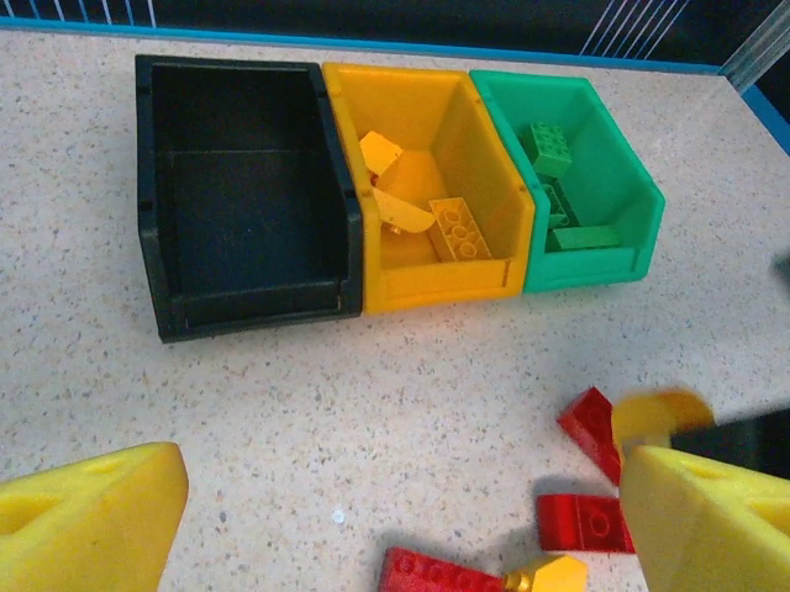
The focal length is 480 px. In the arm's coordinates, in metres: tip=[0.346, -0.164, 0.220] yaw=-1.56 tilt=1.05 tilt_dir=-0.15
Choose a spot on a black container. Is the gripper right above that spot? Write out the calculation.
Black container: pixel (149, 186)
Going straight down, the gripper lands at: (299, 546)
Offset right in the image ~ -0.108 m
Offset up in the image ~ 0.164 m
Image right, in the arm's axes = (cos(yaw), sin(yaw)) = (cos(-1.56), sin(-1.56)) = (0.011, -1.000)
Image up, in the arm's axes = (-sin(yaw), cos(yaw)) = (1.000, 0.011)
Move = offset right * image right + offset up * image up = -0.108 * (0.011, -1.000) + 0.164 * (1.000, 0.011) = (0.163, 0.110) m
Goal = tip + move = (0.346, -0.164) + (0.163, 0.110) = (0.509, -0.054) m
Length of the move = sqrt(0.163**2 + 0.110**2) = 0.197 m
Lined up (within 0.02 m)? 0.197 >= 0.02, so no
